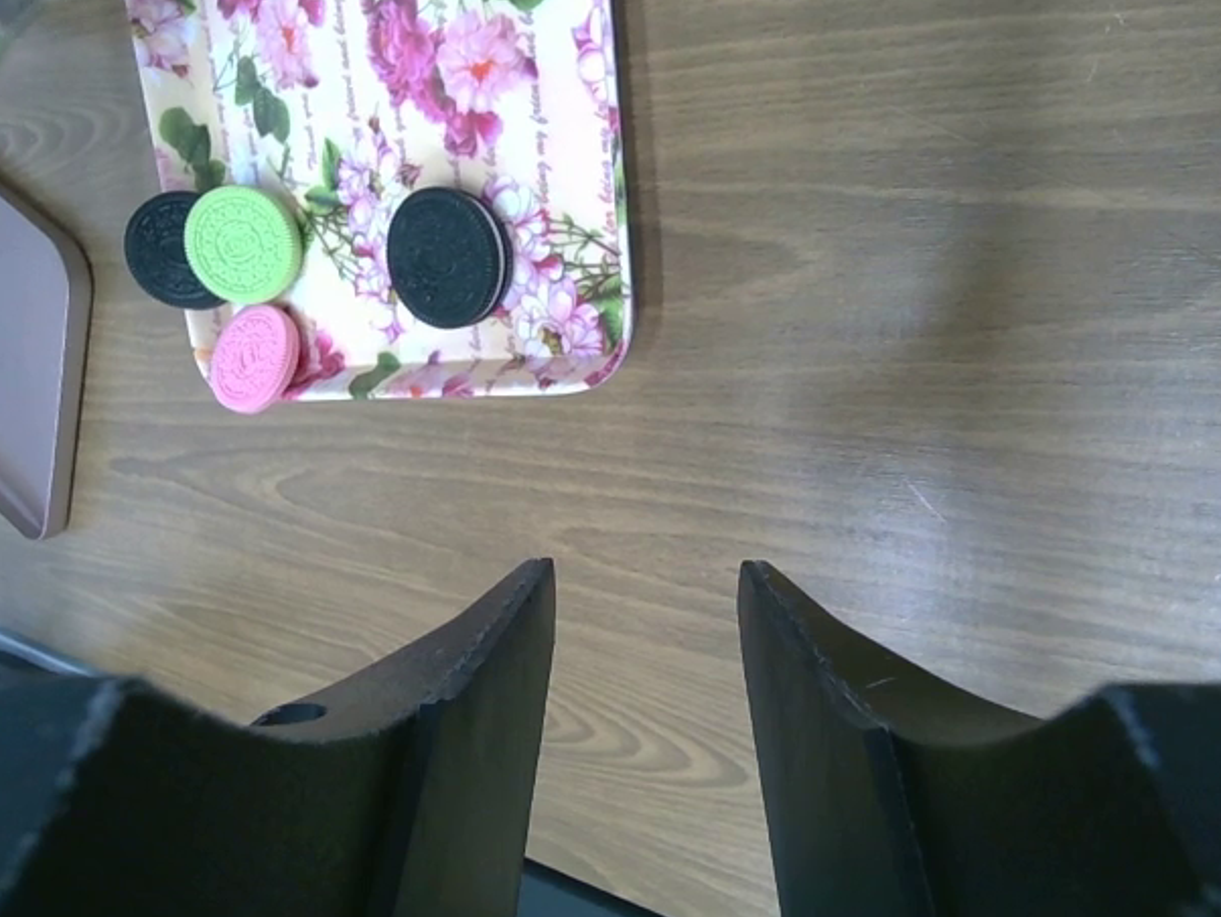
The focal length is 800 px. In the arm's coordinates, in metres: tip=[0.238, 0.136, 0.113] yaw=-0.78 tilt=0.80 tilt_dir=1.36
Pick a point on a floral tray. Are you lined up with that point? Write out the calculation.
Floral tray: pixel (339, 88)
Spot straight below the gripper: (807, 446)
Offset right in the image: about -0.173 m
Offset up in the image: about 0.115 m
Image right, in the arm's axes = (cos(yaw), sin(yaw)) = (cos(-0.78), sin(-0.78)) = (0.711, -0.703)
Image up, in the arm's axes = (-sin(yaw), cos(yaw)) = (0.703, 0.711)
Move = offset right * image right + offset up * image up = -0.173 * (0.711, -0.703) + 0.115 * (0.703, 0.711) = (-0.042, 0.203) m
Target = tip + move = (0.238, 0.136) + (-0.042, 0.203) = (0.196, 0.339) m
Length of the move = sqrt((-0.042)^2 + 0.203^2) = 0.207 m
Lined up (within 0.02 m)? 0.207 >= 0.02, so no
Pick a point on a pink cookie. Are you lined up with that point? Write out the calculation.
Pink cookie: pixel (254, 362)
Spot straight below the gripper: (807, 446)
Offset right in the image: about -0.218 m
Offset up in the image: about 0.016 m
Image right, in the arm's axes = (cos(yaw), sin(yaw)) = (cos(-0.78), sin(-0.78)) = (0.711, -0.703)
Image up, in the arm's axes = (-sin(yaw), cos(yaw)) = (0.703, 0.711)
Move = offset right * image right + offset up * image up = -0.218 * (0.711, -0.703) + 0.016 * (0.703, 0.711) = (-0.144, 0.165) m
Target = tip + move = (0.238, 0.136) + (-0.144, 0.165) = (0.094, 0.301) m
Length of the move = sqrt((-0.144)^2 + 0.165^2) = 0.219 m
Lined up (within 0.02 m)? 0.219 >= 0.02, so no
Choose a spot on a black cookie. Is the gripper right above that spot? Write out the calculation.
Black cookie: pixel (447, 244)
Spot straight below the gripper: (807, 446)
Offset right in the image: about -0.118 m
Offset up in the image: about 0.059 m
Image right, in the arm's axes = (cos(yaw), sin(yaw)) = (cos(-0.78), sin(-0.78)) = (0.711, -0.703)
Image up, in the arm's axes = (-sin(yaw), cos(yaw)) = (0.703, 0.711)
Move = offset right * image right + offset up * image up = -0.118 * (0.711, -0.703) + 0.059 * (0.703, 0.711) = (-0.042, 0.125) m
Target = tip + move = (0.238, 0.136) + (-0.042, 0.125) = (0.196, 0.261) m
Length of the move = sqrt((-0.042)^2 + 0.125^2) = 0.132 m
Lined up (within 0.02 m)? 0.132 >= 0.02, so no
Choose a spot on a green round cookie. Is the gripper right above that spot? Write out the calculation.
Green round cookie: pixel (240, 238)
Spot straight below the gripper: (807, 446)
Offset right in the image: about -0.217 m
Offset up in the image: about 0.064 m
Image right, in the arm's axes = (cos(yaw), sin(yaw)) = (cos(-0.78), sin(-0.78)) = (0.711, -0.703)
Image up, in the arm's axes = (-sin(yaw), cos(yaw)) = (0.703, 0.711)
Move = offset right * image right + offset up * image up = -0.217 * (0.711, -0.703) + 0.064 * (0.703, 0.711) = (-0.109, 0.198) m
Target = tip + move = (0.238, 0.136) + (-0.109, 0.198) = (0.129, 0.334) m
Length of the move = sqrt((-0.109)^2 + 0.198^2) = 0.226 m
Lined up (within 0.02 m)? 0.226 >= 0.02, so no
